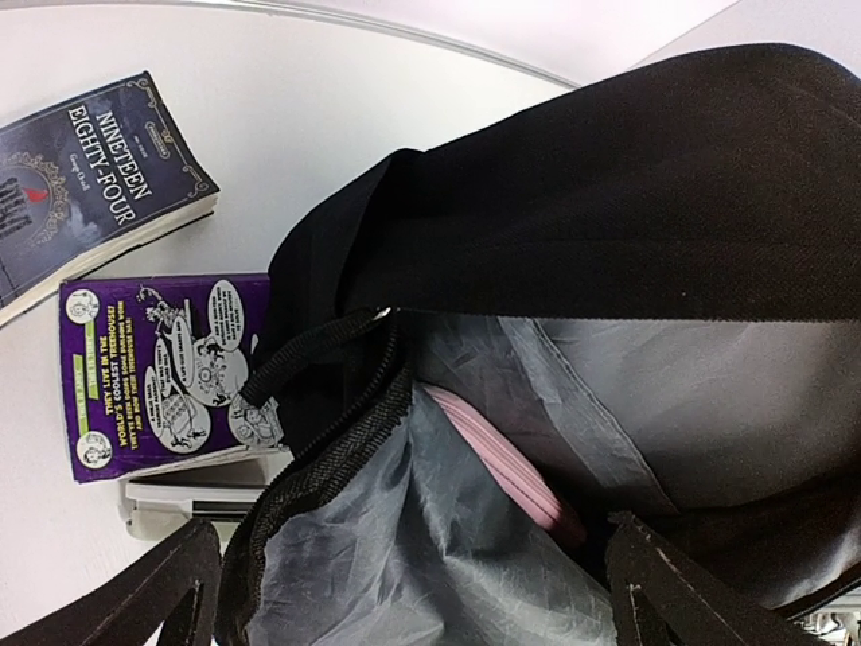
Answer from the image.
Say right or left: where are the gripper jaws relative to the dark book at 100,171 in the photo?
right

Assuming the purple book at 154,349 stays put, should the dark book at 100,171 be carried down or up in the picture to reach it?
down

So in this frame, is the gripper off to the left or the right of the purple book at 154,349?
right

